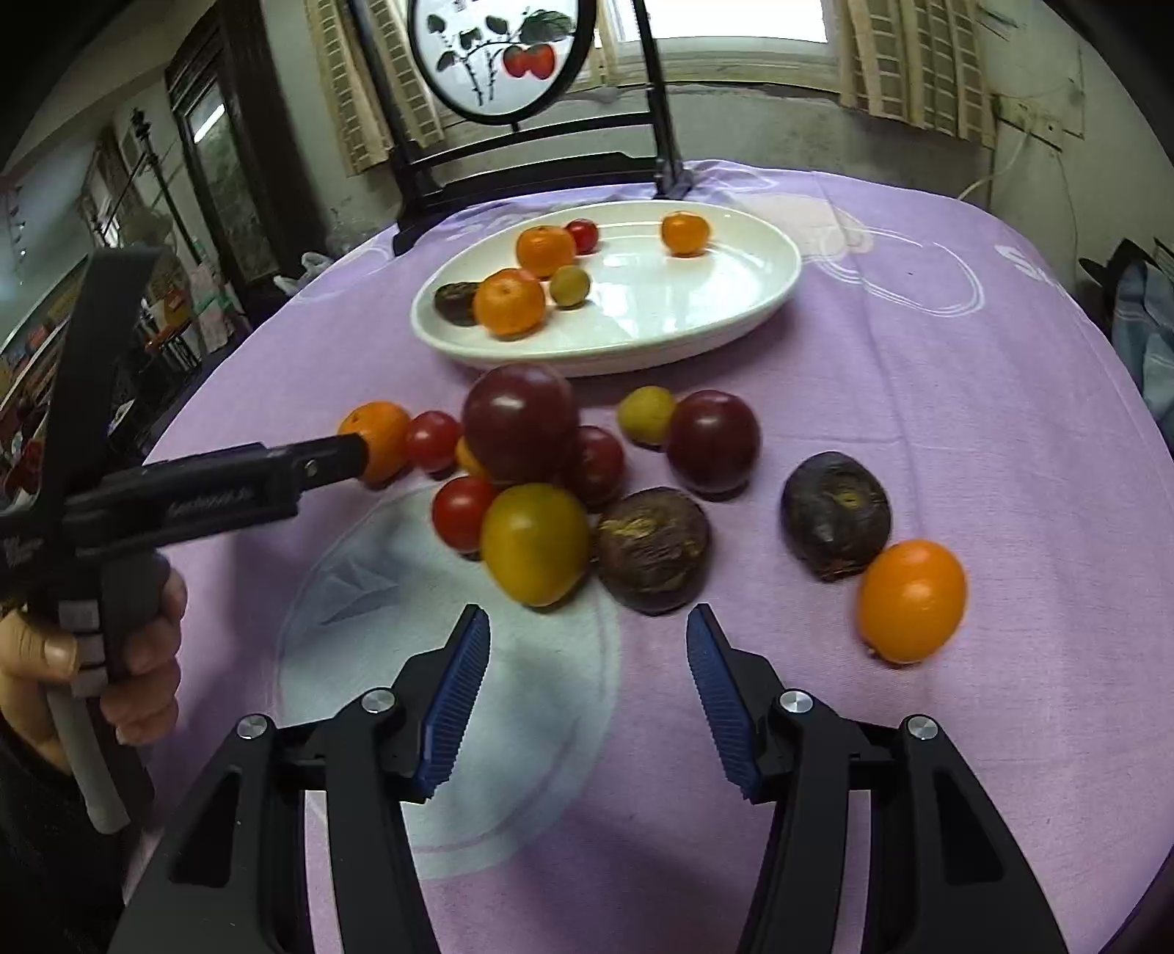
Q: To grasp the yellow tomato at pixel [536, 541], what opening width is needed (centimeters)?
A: about 3.7 centimeters
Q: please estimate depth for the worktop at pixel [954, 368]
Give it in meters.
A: about 0.184 meters
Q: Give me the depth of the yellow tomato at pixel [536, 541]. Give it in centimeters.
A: about 14.1 centimeters
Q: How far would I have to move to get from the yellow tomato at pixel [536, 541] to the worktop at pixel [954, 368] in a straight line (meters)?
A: about 0.241 meters
